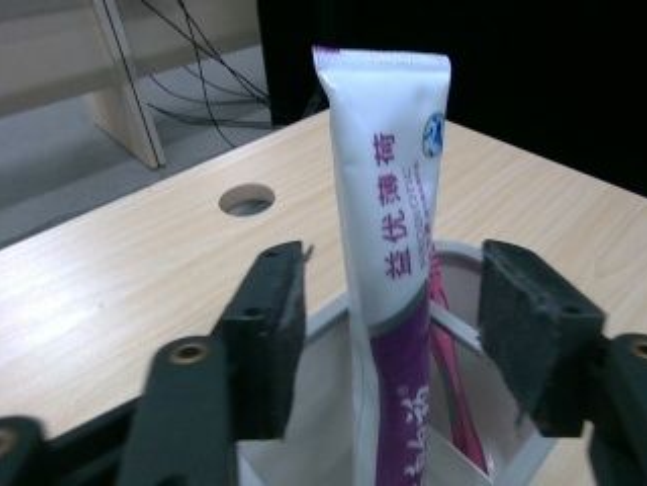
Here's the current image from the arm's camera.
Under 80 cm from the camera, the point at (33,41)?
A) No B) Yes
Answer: A
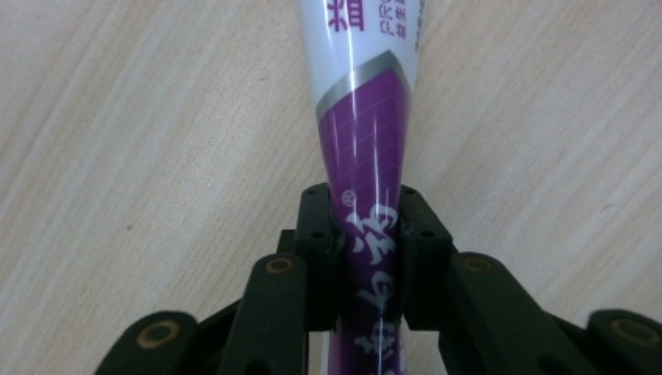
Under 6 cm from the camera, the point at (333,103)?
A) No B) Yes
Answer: A
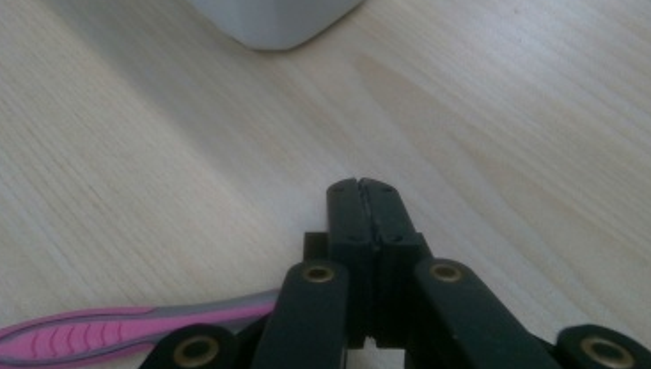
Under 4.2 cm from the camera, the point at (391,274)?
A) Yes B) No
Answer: B
